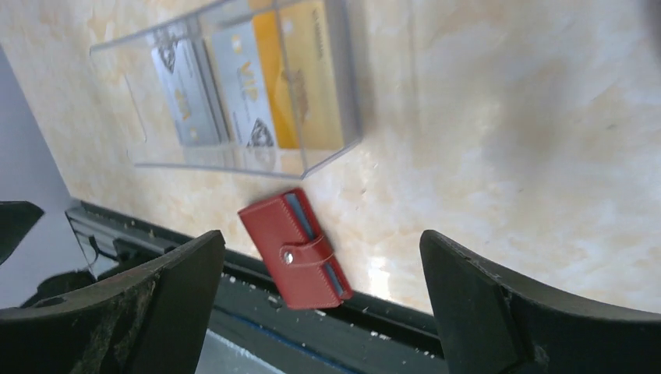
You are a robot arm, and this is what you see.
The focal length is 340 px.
Query: is the wallet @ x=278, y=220 more right than the gripper fingers
Result: No.
